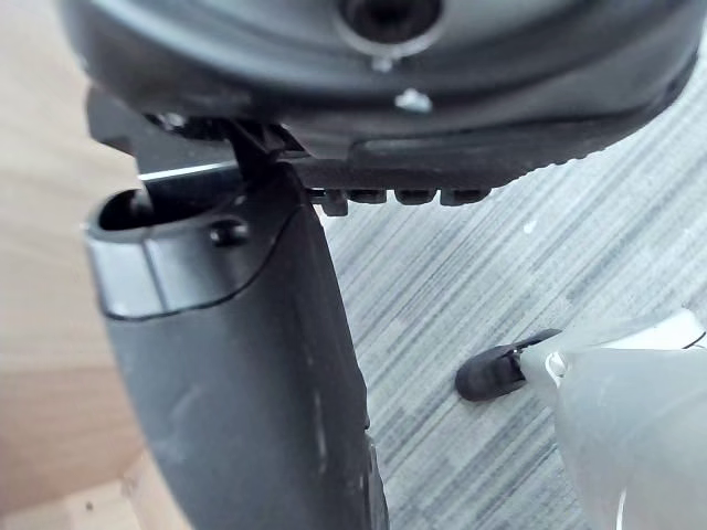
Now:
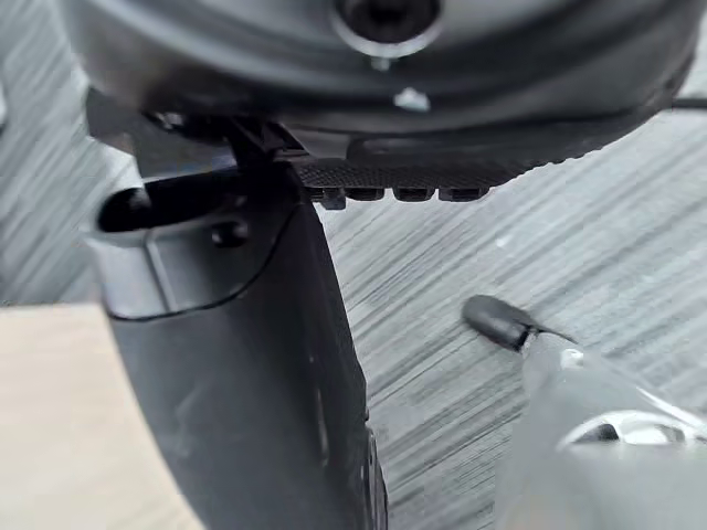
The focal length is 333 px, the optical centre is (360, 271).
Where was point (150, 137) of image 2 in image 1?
on the gripper
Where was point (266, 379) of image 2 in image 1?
on the gripper
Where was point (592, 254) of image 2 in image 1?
[632, 222]
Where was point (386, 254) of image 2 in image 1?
[410, 265]
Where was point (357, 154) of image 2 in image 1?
on the gripper
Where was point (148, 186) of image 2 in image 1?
on the gripper
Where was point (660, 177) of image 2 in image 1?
[674, 138]
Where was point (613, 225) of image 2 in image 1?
[644, 190]
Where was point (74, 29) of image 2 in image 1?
on the gripper
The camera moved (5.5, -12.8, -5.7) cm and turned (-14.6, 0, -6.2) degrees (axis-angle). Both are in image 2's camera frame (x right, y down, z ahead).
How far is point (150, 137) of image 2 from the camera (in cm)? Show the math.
In image 1: it moves with the camera, so can't triangulate
Depth by eye ≈ 4.8 cm
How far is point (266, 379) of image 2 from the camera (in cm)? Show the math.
In image 1: it moves with the camera, so can't triangulate
Depth by eye ≈ 4.8 cm
